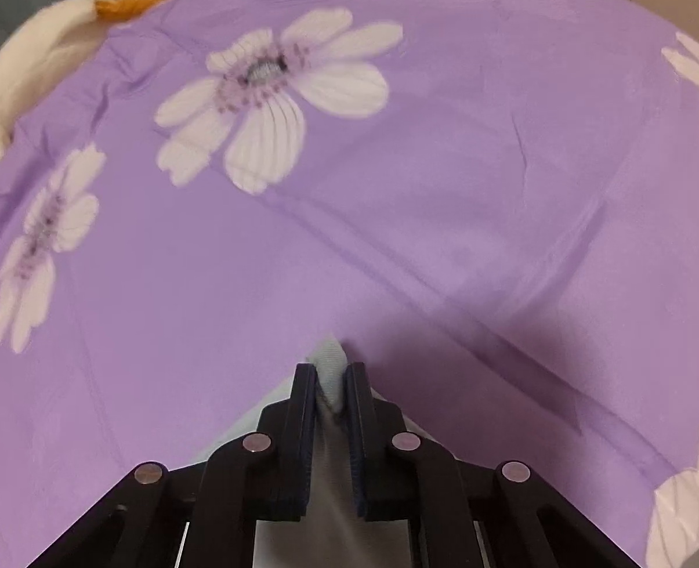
What's the depth to the point at <581, 258>? In centimeters, please.
12.9 centimeters
Depth estimate for the point at <626, 371>, please. In centimeters, please.
10.6 centimeters
Work out how far the point at <213, 352> is from the camera's viewpoint. In centimeters, please.
16.0 centimeters
In three-dimensional space, how far apart are the point at <438, 172> and the point at <312, 221>? In centimeters, please.
6.8 centimeters
